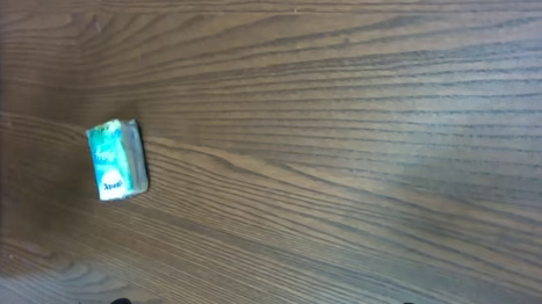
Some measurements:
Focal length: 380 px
- How wide is the teal packet at [114, 139], for grasping purposes?
A. 14 mm
B. 52 mm
C. 100 mm
D. 27 mm
- B.
- Compute the real length of the teal packet at [114, 139].
A. 74 mm
B. 144 mm
- A.
